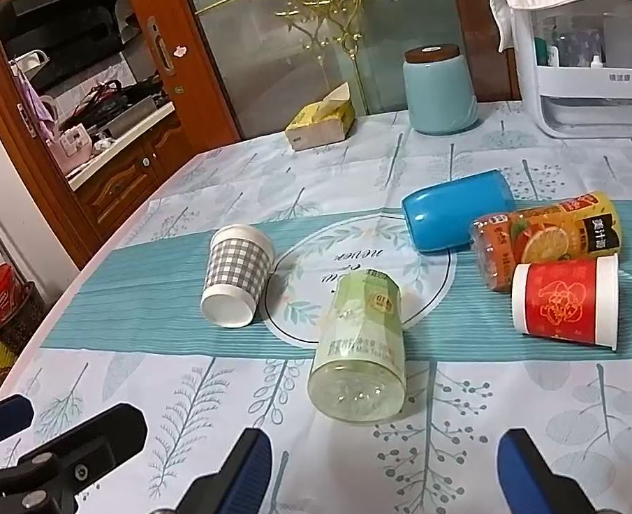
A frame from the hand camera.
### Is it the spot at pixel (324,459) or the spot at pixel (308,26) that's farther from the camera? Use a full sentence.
Between the spot at pixel (324,459) and the spot at pixel (308,26), the greater distance from the camera belongs to the spot at pixel (308,26).

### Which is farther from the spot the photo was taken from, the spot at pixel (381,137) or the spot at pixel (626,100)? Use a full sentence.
From the camera's viewpoint, the farther of the spot at pixel (381,137) and the spot at pixel (626,100) is the spot at pixel (381,137).

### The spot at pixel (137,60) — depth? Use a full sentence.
In this image, the depth of the spot at pixel (137,60) is roughly 225.8 cm.

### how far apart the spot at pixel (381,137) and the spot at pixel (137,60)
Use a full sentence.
The vector from the spot at pixel (381,137) to the spot at pixel (137,60) has a length of 222.7 cm.

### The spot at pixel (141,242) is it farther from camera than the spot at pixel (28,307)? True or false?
False

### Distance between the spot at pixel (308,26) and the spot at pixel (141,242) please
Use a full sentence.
The vector from the spot at pixel (308,26) to the spot at pixel (141,242) has a length of 52.3 cm.

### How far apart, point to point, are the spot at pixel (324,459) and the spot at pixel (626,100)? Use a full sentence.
The Euclidean distance from the spot at pixel (324,459) to the spot at pixel (626,100) measures 60.0 cm.

